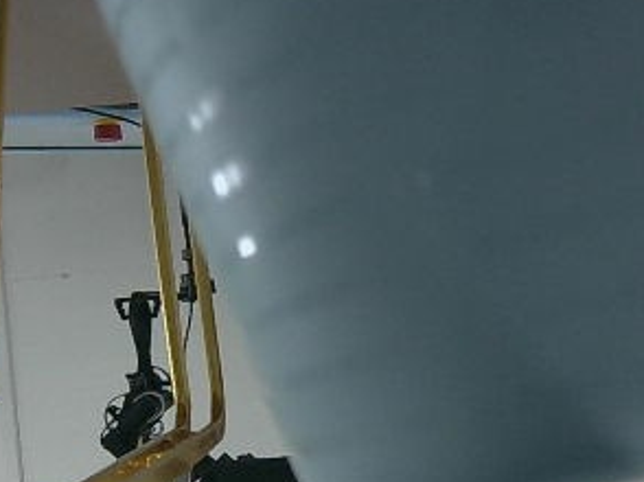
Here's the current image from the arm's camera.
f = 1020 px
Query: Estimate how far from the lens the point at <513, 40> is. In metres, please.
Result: 0.13 m
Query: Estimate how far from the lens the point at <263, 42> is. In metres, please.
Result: 0.13 m
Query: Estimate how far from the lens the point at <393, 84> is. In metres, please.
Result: 0.13 m
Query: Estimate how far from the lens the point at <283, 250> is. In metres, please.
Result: 0.14 m
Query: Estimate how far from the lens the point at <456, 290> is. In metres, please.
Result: 0.13 m
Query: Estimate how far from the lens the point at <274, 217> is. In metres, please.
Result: 0.14 m
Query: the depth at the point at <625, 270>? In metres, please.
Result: 0.13 m
